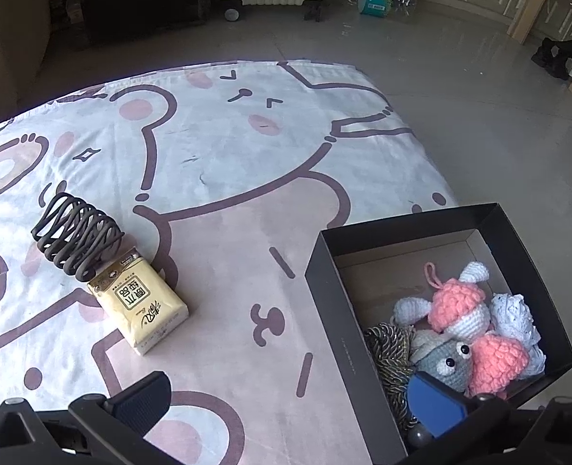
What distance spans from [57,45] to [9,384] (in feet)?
3.847

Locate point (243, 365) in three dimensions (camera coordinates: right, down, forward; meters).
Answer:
(-0.034, 0.105, 0.270)

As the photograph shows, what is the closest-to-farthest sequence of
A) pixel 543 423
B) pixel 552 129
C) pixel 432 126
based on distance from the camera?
pixel 543 423 → pixel 432 126 → pixel 552 129

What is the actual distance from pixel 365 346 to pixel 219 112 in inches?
13.89

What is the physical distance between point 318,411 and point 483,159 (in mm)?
748

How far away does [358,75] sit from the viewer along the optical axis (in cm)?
54.5

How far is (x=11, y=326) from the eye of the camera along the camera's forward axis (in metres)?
0.262

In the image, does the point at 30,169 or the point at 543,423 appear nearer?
the point at 543,423

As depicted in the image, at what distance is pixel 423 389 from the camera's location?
115mm

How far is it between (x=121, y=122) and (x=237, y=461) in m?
0.419

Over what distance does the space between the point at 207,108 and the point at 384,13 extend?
1.113m

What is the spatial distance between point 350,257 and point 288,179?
0.120 m

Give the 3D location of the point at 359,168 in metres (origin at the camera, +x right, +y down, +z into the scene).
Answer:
(0.085, -0.076, 0.412)

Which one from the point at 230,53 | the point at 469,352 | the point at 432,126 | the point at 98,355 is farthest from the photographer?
the point at 230,53

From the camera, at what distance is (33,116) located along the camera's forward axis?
431mm

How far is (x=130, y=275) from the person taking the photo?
276 mm

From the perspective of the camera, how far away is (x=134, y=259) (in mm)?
285

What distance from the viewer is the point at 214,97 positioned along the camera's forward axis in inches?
18.42

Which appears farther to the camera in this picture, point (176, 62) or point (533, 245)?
point (176, 62)

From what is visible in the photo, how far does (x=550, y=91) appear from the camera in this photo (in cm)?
119.8

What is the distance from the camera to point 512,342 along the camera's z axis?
24.6cm

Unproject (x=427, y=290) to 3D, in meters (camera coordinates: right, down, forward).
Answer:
(0.136, 0.053, 0.326)

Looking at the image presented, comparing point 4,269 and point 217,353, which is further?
point 4,269
